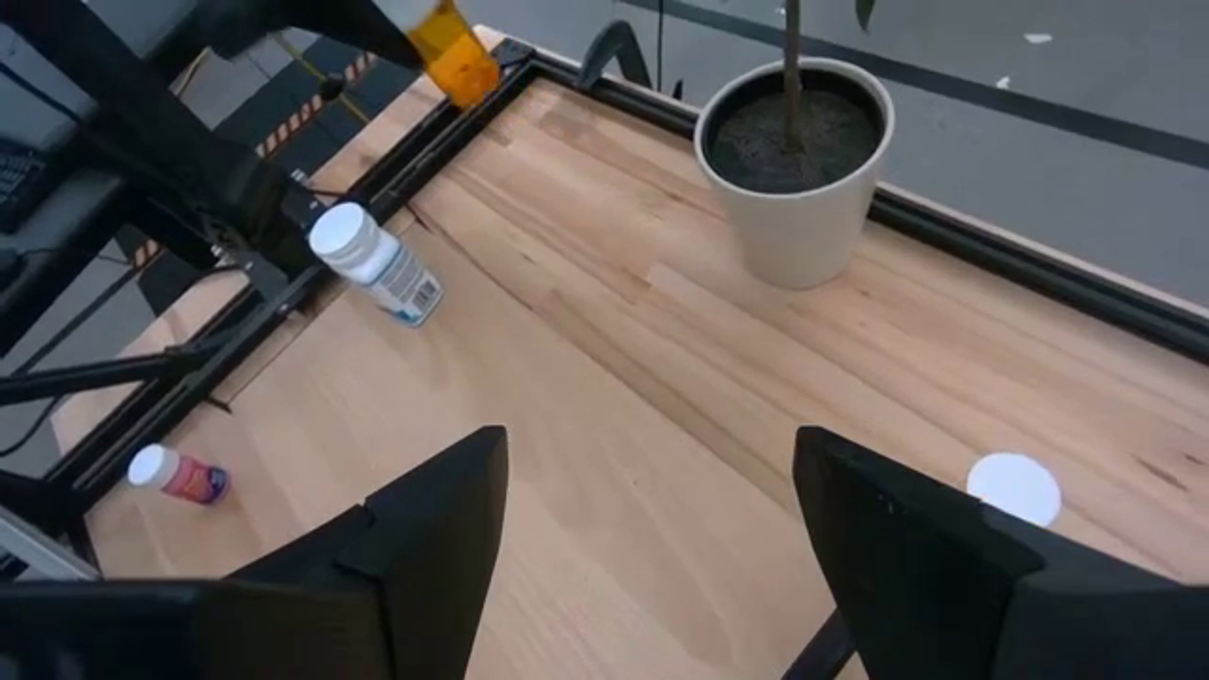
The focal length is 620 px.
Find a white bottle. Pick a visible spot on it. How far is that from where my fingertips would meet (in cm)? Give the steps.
Where the fingertips would meet: at (657, 449), depth ≈ 10.9 cm
White bottle: at (359, 248), depth ≈ 37.2 cm
Ahead = object depth - fingertip depth = 37.2 - 10.9 = 26.3 cm
Right of the fingertips ≈ -15.4 cm
Down from the fingertips ≈ -7.7 cm
Straight-line distance = √(ahead² + right² + down²) = √(26.3² + (-15.4)² + (-7.7)²) = 31.4 cm
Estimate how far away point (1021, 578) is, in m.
0.058
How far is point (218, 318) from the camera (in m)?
0.723
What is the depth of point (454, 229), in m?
0.689
